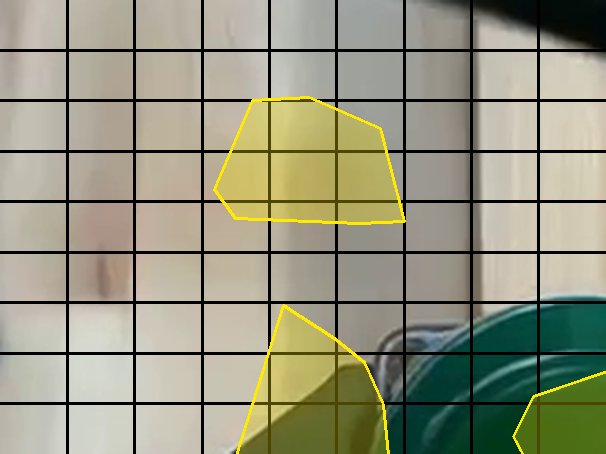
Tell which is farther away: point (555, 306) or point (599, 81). As for point (555, 306) and point (599, 81), the farther away is point (599, 81).
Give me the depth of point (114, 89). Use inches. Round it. Relative to the camera, point (114, 89) sits at a depth of 14in.
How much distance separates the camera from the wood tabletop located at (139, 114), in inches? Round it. Relative to the camera, the wood tabletop located at (139, 114) sits at a depth of 14in.
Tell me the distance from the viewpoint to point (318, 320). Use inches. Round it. The estimated depth of point (318, 320) from the camera is 13in.
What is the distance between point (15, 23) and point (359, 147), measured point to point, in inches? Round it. Point (15, 23) and point (359, 147) sit about 5in from each other.
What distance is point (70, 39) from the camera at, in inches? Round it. Along the camera's viewing axis, point (70, 39) is 14in out.
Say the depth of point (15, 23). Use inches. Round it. Relative to the camera, point (15, 23) sits at a depth of 14in.
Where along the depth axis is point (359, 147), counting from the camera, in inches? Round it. Measured from the camera, point (359, 147) is 13in away.
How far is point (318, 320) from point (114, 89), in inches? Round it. The distance from point (318, 320) to point (114, 89) is 4in.
